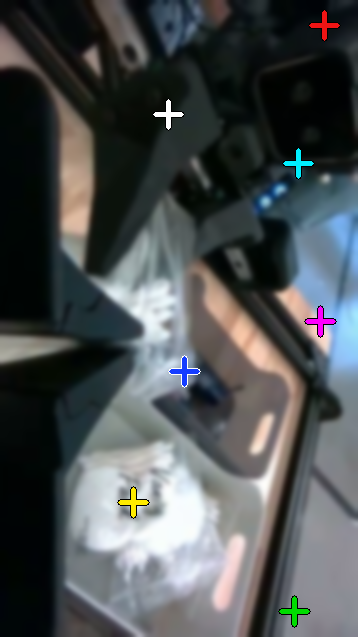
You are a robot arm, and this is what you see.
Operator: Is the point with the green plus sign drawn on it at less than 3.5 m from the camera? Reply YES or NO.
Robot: YES.
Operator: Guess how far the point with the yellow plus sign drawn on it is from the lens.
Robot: 0.254 m.
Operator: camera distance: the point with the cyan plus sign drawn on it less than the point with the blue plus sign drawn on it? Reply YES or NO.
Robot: NO.
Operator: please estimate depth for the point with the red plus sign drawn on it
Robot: 0.132 m.
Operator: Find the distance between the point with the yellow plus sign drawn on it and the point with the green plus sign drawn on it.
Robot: 1.797 m.
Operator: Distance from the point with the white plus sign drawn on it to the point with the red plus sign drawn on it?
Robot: 0.079 m.
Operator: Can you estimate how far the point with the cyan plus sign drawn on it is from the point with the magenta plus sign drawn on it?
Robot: 0.599 m.
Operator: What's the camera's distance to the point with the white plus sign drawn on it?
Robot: 0.119 m.
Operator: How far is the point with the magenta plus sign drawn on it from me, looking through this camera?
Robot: 0.696 m.
